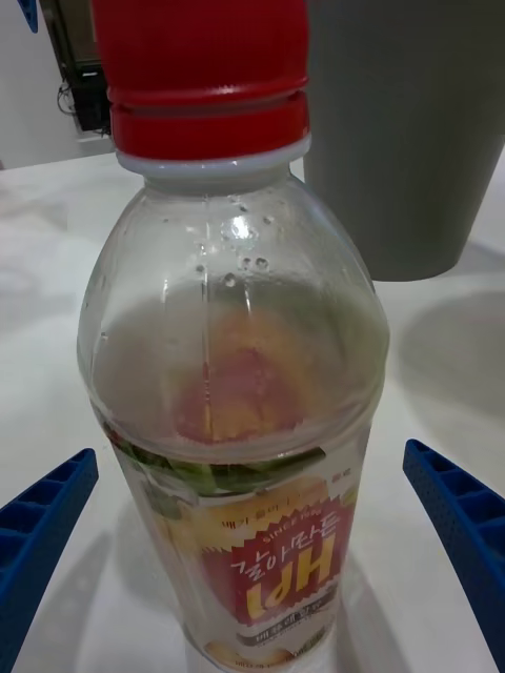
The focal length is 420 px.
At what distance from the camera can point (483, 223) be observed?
47.6 cm

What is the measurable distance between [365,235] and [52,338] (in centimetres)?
28.2

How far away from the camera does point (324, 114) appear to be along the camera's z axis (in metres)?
0.32

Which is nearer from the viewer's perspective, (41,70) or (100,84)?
(41,70)

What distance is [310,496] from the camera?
9.0 cm

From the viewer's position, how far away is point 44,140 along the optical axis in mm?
2299

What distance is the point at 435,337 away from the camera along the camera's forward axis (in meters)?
0.32

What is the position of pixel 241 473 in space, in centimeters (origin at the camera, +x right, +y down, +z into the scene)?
(-0.1, 2.4, 7.5)

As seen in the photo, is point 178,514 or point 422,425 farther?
point 422,425

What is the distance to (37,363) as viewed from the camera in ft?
1.04

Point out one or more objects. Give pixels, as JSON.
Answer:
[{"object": "bottle", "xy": [237, 346]}]

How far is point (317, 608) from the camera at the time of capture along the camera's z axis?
0.14m

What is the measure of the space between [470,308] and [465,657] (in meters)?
0.26

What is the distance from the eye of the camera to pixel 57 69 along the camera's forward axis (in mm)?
2139

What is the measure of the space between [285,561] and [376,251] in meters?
0.31

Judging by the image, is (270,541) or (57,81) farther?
(57,81)

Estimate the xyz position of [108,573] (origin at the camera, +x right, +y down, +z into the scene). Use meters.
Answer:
(-0.066, 0.110, 0.193)

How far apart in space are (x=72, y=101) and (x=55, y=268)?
2.32 metres
